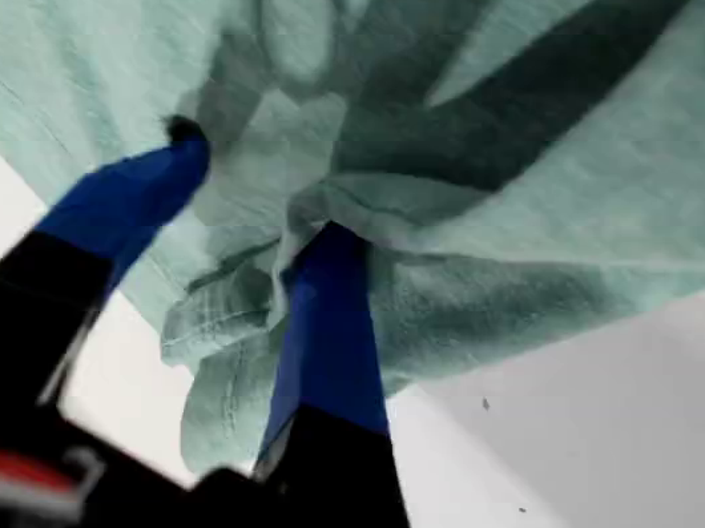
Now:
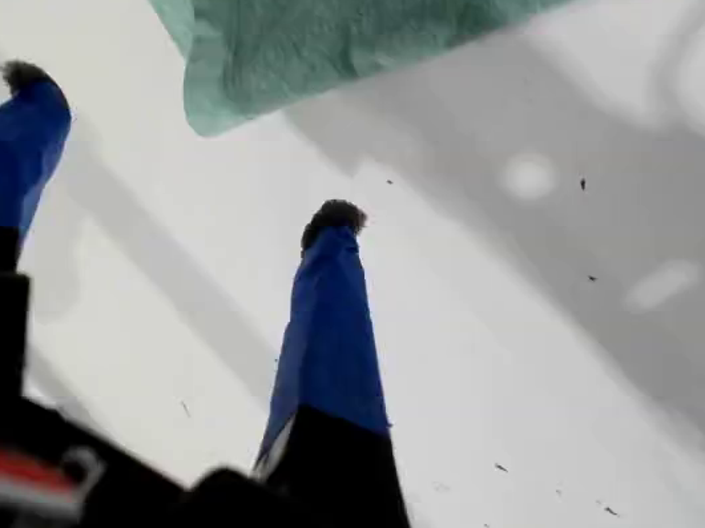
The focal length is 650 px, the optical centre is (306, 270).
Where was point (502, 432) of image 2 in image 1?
out of view
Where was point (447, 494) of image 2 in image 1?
out of view
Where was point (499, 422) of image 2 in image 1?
out of view
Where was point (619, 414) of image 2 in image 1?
out of view
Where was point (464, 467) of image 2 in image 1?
out of view
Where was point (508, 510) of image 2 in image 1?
out of view
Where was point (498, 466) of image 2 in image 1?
out of view
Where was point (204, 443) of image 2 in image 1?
out of view
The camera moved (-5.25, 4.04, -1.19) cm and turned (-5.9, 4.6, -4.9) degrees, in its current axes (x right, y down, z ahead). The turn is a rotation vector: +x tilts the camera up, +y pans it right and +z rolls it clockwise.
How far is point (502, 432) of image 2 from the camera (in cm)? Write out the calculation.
In image 1: out of view, so can't triangulate
Depth by eye ≈ 23.5 cm
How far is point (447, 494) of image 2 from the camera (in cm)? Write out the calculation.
In image 1: out of view, so can't triangulate
Depth by eye ≈ 26.6 cm
